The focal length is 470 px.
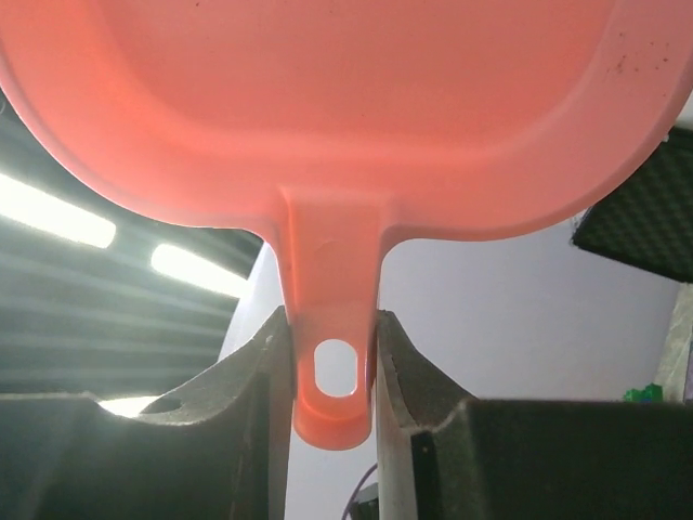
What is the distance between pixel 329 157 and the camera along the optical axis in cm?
12.2

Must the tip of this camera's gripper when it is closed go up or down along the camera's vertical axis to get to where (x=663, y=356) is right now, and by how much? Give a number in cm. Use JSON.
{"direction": "down", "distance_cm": 16.8}

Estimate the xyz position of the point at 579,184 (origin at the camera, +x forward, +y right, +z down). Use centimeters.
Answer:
(10.2, 5.2, -1.7)

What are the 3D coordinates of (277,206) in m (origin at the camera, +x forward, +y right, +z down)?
(0.116, -0.017, -0.013)

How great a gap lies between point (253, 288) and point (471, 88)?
3.509 feet

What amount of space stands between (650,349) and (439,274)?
445 mm

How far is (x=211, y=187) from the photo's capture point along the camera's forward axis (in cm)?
11.9

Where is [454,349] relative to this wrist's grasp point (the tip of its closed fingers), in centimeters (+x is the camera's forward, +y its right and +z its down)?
(85.8, 23.4, 17.4)

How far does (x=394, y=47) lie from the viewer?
4.35 inches

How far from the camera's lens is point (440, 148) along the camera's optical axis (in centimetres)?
11.9

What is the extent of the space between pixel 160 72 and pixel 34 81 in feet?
0.093

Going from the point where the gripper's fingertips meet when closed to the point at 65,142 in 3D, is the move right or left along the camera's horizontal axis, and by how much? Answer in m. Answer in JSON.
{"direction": "left", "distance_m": 0.061}

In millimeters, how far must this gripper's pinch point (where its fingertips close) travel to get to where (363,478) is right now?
938

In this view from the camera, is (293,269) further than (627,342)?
No

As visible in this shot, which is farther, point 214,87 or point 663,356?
point 663,356

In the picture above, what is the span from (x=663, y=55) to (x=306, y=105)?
7.8 cm

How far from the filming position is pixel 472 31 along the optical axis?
106 millimetres

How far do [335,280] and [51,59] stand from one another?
0.082 metres

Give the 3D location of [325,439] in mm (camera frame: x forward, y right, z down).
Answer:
(137, -6, 52)

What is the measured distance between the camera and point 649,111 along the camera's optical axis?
0.092 meters

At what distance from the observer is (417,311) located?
1.040m

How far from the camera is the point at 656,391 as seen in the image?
2.615 ft

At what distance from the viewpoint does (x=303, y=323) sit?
12.6 cm

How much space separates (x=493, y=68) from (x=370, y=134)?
0.108 feet

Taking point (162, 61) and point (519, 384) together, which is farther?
point (519, 384)
